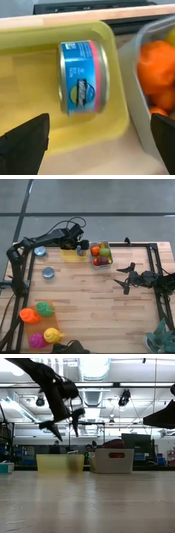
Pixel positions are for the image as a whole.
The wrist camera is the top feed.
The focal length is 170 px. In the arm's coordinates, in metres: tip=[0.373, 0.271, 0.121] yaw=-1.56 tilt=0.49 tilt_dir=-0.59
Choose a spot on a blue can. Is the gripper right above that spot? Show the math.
Blue can: at (83, 77)
Where the gripper would land: (78, 111)
Gap right in the picture: about 0.001 m
Gap up in the picture: about 0.032 m
Picture right, in the arm's axes = (cos(yaw), sin(yaw)) = (cos(-1.56), sin(-1.56)) = (0.011, -1.000)
Picture up, in the arm's axes = (-sin(yaw), cos(yaw)) = (1.000, 0.011)
Move = gap right * picture right + gap up * picture up = 0.001 * (0.011, -1.000) + 0.032 * (1.000, 0.011) = (0.032, -0.001) m
Target = tip + move = (0.373, 0.271) + (0.032, -0.001) = (0.405, 0.270) m
Distance to move = sqrt(0.032^2 + (-0.001)^2) = 0.032 m
Lined up (within 0.02 m)? 0.032 >= 0.02, so no
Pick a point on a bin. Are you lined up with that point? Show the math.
Bin: at (134, 93)
Where the gripper would land: (78, 111)
Gap right in the picture: about 0.082 m
Gap up in the picture: about 0.019 m
Picture right, in the arm's axes = (cos(yaw), sin(yaw)) = (cos(-1.56), sin(-1.56)) = (0.011, -1.000)
Picture up, in the arm's axes = (-sin(yaw), cos(yaw)) = (1.000, 0.011)
Move = gap right * picture right + gap up * picture up = 0.082 * (0.011, -1.000) + 0.019 * (1.000, 0.011) = (0.020, -0.082) m
Target = tip + move = (0.373, 0.271) + (0.020, -0.082) = (0.393, 0.189) m
Distance to move = sqrt(0.020^2 + (-0.082)^2) = 0.084 m
Lined up (within 0.02 m)? 0.084 >= 0.02, so no
